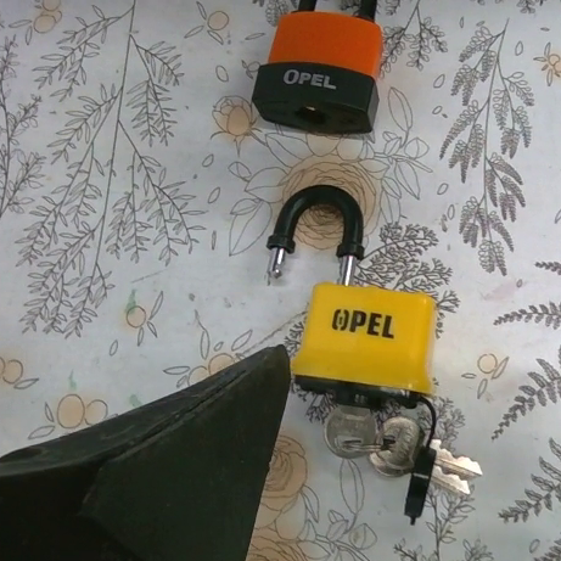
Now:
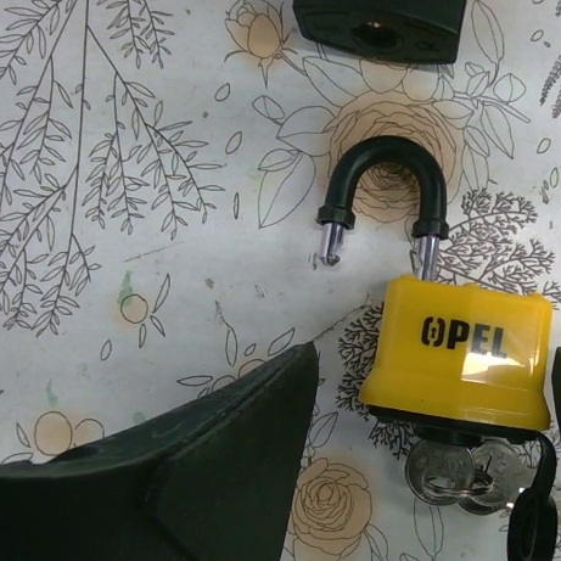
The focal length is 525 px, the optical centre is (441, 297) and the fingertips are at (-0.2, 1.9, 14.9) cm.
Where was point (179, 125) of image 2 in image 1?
[176, 185]
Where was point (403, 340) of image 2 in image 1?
[319, 326]
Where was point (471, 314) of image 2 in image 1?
[368, 306]
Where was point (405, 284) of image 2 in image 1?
[323, 286]
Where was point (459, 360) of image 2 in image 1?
[358, 340]
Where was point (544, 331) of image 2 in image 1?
[425, 318]
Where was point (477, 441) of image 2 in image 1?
[378, 405]
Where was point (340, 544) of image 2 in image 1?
[281, 501]
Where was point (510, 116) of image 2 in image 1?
[417, 168]
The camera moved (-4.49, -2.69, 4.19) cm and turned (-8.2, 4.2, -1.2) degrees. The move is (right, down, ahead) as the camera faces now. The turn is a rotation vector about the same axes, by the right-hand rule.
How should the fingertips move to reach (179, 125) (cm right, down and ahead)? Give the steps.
In image 1: (176, 185)
Lens distortion: small
With the camera's turn undone = (176, 185) rotated by (8.2, -4.2, 1.2) degrees = (116, 90)
Disparity in x = 116 - 179 = -63 px
Pixels from centre = 116 - 441 = -325 px
Depth = (focal length * move right - pixels from centre * move ahead) / disparity = (525 * (-4.49) - (-325) * 4.19) / (-63) = (-2357.25 - (-1361.75)) / (-63) = -995.5 / (-63) = 15.8 cm
Right of the camera = (x - centre x) * depth / focal length = (179 - 441) * 15.8 / 525 = -7.9 cm
Down from the camera = (y - centre y) * depth / focal length = (125 - 297) * 15.8 / 525 = -5.2 cm
From the fingertips = (right, down, depth) - fingertips = (-7.9, -5.2, 15.8) - (-0.2, 1.9, 14.9) = (-7.7, -7.1, 0.9) cm
Between the fingers? no
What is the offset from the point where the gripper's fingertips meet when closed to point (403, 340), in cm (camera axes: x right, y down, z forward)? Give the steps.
In image 1: (319, 326)
Lens distortion: small
With the camera's turn undone = (319, 326) rotated by (8.2, -4.2, 1.2) degrees = (277, 247)
Disparity in x = 277 - 403 = -126 px
Pixels from centre = 277 - 441 = -164 px
Depth = (focal length * move right - pixels from centre * move ahead) / disparity = (525 * (-4.49) - (-164) * 4.19) / (-126) = (-2357.25 - (-687.16)) / (-126) = -1670.09 / (-126) = 13.3 cm
Right of the camera = (x - centre x) * depth / focal length = (403 - 441) * 13.3 / 525 = -1.0 cm
Down from the camera = (y - centre y) * depth / focal length = (340 - 297) * 13.3 / 525 = 1.1 cm
From the fingertips = (right, down, depth) - fingertips = (-1.0, 1.1, 13.3) - (-0.2, 1.9, 14.9) = (-0.8, -0.8, -1.6) cm
Between the fingers? maybe
